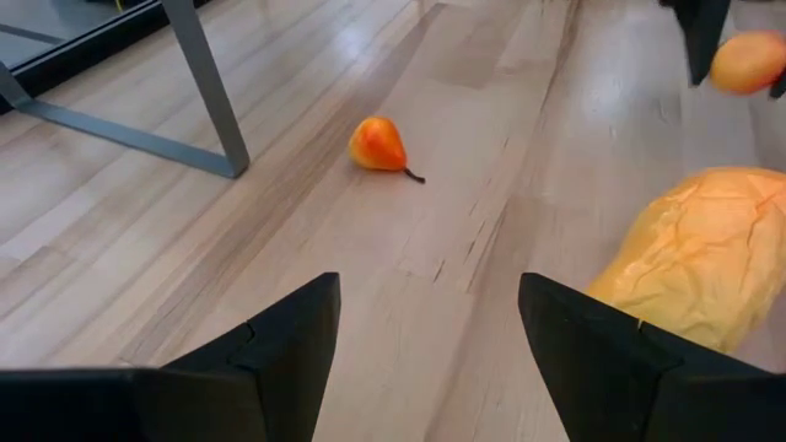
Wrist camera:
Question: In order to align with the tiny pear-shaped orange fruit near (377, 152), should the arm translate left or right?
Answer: left

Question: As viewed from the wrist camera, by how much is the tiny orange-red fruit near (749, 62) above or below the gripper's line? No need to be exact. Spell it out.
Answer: up by six centimetres

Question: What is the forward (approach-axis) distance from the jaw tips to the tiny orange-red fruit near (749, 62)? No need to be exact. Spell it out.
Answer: eleven centimetres

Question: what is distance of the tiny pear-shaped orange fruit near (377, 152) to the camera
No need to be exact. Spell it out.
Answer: twenty-four centimetres

